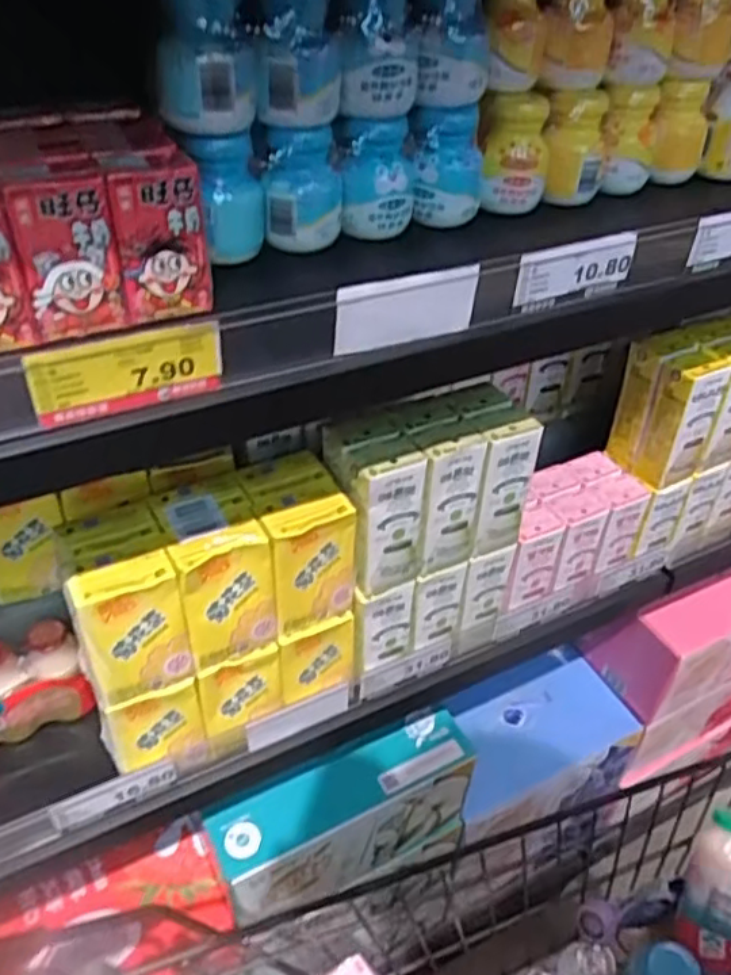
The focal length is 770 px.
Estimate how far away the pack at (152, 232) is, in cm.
45.9
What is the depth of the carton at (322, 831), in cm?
78.4
